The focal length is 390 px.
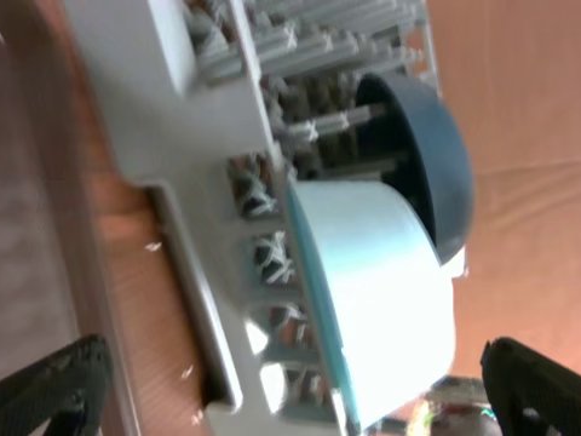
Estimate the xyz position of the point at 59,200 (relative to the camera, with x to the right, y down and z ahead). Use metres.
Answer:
(-0.112, -0.009, 0.193)

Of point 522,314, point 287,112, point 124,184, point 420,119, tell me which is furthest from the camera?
point 522,314

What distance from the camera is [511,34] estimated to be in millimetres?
624

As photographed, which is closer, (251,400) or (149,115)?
(149,115)

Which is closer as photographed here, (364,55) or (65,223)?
(65,223)

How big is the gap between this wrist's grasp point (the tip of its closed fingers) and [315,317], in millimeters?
94

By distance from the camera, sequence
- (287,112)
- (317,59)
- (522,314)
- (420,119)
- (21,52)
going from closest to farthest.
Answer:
(21,52), (420,119), (317,59), (287,112), (522,314)

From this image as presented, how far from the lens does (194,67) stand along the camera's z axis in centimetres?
19.3

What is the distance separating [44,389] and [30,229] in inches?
5.26

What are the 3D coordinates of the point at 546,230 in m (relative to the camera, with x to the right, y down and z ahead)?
(0.438, 0.022, 0.657)

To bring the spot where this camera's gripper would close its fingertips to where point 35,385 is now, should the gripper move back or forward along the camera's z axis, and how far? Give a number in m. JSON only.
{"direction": "back", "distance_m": 0.026}

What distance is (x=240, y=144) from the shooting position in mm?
189

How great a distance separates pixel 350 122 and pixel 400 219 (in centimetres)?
12.7

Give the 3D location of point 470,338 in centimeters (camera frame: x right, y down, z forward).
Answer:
(35.9, 24.1, 77.2)

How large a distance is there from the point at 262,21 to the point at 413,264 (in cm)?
25.2

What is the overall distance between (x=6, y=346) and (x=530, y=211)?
732 millimetres

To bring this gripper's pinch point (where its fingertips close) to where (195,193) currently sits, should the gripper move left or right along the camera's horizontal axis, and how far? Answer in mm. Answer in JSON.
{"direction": "left", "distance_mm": 51}

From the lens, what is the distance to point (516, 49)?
24.60 inches

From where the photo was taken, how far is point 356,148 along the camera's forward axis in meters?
0.359

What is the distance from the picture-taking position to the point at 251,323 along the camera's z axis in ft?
0.730

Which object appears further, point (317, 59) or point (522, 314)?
point (522, 314)

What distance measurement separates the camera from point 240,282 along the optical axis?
21.7 cm

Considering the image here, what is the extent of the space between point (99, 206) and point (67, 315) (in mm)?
57

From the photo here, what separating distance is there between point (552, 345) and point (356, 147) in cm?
61.2

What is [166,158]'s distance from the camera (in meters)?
0.209

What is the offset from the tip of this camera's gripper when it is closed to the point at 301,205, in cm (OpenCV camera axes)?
(0.4, -4.0, 8.9)

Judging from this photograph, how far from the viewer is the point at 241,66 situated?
0.180 m
